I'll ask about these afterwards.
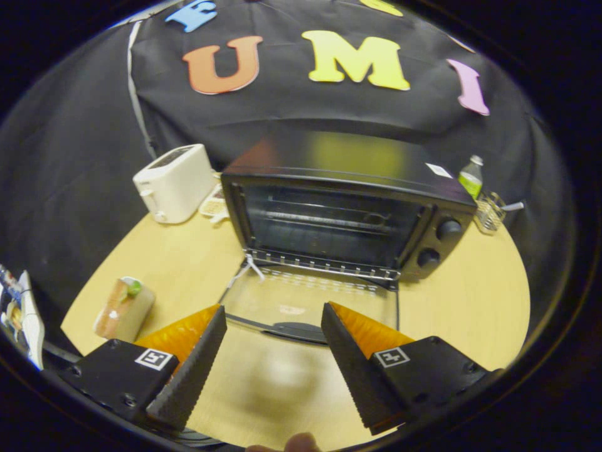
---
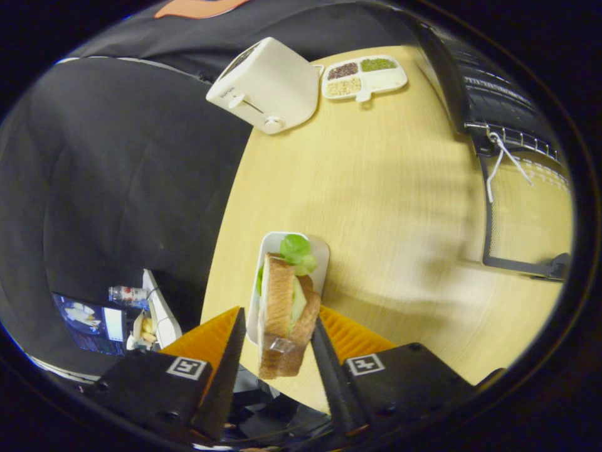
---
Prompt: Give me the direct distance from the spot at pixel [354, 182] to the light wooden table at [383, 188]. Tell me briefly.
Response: Close to 40 millimeters.

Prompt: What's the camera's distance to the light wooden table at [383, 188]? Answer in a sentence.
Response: The camera is 218 millimeters from the light wooden table at [383, 188].

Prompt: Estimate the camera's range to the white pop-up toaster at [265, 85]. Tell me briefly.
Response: 220 millimeters, roughly.

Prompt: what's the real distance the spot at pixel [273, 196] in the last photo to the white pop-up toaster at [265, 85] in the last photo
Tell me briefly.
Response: Estimated: 211 millimeters.

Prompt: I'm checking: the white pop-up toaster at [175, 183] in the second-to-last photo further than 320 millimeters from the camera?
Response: yes

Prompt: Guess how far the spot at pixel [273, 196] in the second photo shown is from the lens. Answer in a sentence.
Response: I'd estimate 328 millimeters.

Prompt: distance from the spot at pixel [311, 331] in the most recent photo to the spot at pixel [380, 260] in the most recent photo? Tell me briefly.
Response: Just about 117 millimeters.

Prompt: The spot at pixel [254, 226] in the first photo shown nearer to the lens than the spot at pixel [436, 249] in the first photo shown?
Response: no

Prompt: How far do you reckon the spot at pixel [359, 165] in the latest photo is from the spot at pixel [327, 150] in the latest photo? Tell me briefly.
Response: 68 millimeters or so.

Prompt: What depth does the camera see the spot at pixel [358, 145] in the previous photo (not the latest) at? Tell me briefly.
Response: Looks like 305 millimeters.

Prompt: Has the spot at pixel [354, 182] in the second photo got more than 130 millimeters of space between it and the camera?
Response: yes

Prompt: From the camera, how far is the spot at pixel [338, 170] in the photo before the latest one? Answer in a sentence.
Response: It's 227 millimeters away.

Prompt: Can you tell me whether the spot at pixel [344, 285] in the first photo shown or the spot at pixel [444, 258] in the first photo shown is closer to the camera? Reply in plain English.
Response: The spot at pixel [444, 258] in the first photo shown, I think.

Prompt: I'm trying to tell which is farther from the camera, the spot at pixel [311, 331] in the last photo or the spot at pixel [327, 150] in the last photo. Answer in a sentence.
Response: It's the spot at pixel [327, 150] in the last photo.

